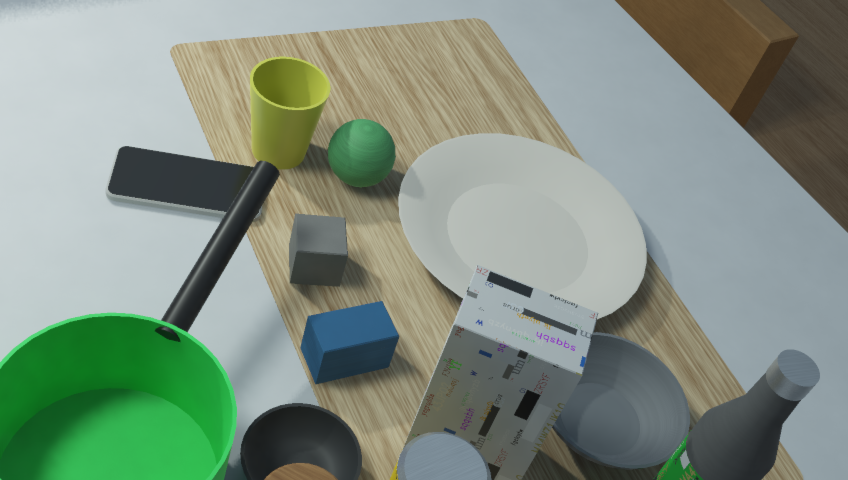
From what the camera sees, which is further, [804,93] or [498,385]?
[804,93]

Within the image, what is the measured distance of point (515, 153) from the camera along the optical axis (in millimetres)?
1115

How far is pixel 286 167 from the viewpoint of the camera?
3.425ft

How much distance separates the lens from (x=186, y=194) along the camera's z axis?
0.98 metres

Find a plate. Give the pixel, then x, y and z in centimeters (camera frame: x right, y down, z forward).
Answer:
(522, 220), at (10.0, -2.0, 106.9)

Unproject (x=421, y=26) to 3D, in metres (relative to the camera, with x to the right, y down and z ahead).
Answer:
(-0.003, -0.254, 1.257)

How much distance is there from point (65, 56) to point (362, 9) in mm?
350

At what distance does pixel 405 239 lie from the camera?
3.348 feet

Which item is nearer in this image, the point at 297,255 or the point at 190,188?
the point at 297,255

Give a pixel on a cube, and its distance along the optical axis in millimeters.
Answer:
(317, 250), 924 millimeters

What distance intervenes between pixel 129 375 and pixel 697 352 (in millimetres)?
524

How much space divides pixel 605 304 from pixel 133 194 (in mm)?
449

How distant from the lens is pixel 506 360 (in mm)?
742

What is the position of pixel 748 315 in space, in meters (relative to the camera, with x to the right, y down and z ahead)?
(0.325, 0.076, 1.060)

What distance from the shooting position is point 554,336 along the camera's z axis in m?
0.75

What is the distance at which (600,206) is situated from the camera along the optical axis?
1094 mm

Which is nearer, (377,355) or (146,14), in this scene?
(377,355)

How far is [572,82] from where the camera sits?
4.109 feet

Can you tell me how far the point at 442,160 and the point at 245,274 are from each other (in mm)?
249
